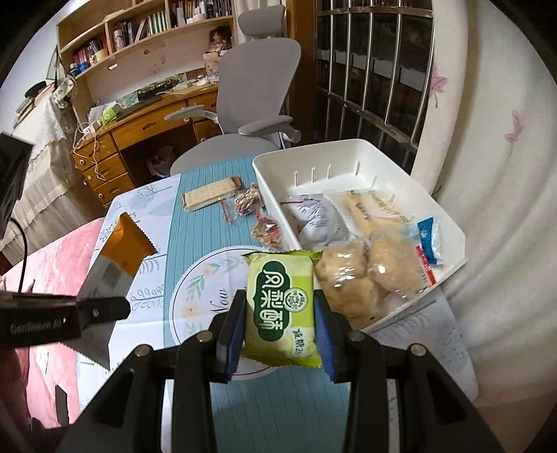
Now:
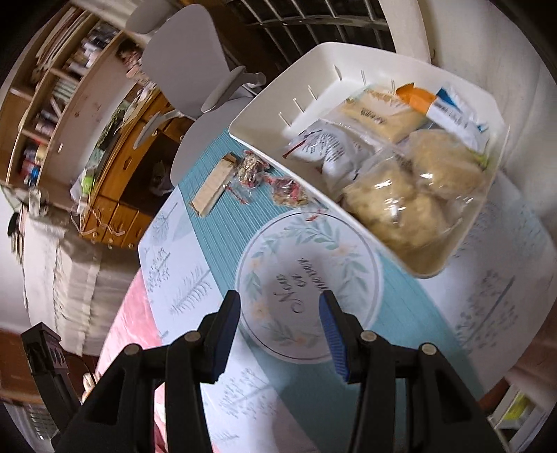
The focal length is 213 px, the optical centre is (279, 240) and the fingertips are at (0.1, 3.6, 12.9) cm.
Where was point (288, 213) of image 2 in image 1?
[257, 248]
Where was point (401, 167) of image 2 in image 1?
[363, 253]
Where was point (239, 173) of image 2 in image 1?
[238, 196]
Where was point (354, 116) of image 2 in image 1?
[349, 205]
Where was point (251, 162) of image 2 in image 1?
[252, 193]
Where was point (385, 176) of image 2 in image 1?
[348, 251]
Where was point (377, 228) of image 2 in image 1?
[323, 284]
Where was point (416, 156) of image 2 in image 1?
[375, 248]
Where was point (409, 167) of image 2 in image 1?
[367, 254]
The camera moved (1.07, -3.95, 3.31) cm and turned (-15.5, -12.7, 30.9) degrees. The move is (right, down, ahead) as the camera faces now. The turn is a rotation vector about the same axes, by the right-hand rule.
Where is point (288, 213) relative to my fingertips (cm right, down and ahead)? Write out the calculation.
Match in image 1: (257, 248)
Lens distortion: small
Without the rotation = (257, 248) rotated by (15.5, 12.7, -30.9) degrees = (294, 190)
Shift in y = 190 - 213 = -23 px
Pixels from centre = 190 - 240 = -50 px
Depth = (focal length · move down - pixels from centre · move ahead) / shift = (213 · (-3.95) - (-50) · 3.31) / (-23) = (-841.35 - (-165.5)) / (-23) = -675.85 / (-23) = 29.4 cm
Right of the camera ≈ 1.4 cm
Down from the camera ≈ -3.7 cm
From the fingertips = (right, down, depth) - fingertips = (1.4, -3.7, 29.4) - (0.1, 3.6, 12.9) = (1.3, -7.3, 16.5) cm
Would the fingertips close on that exact spot? no
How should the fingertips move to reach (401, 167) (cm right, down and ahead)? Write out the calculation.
Match in image 1: (363, 253)
Lens distortion: too large to triangulate
Estimated depth ≈ 14.7 cm
Right of the camera ≈ 10.1 cm
Down from the camera ≈ -6.0 cm
From the fingertips = (right, down, depth) - fingertips = (10.1, -6.0, 14.7) - (0.1, 3.6, 12.9) = (10.0, -9.6, 1.8) cm
Would the fingertips close on that exact spot? no
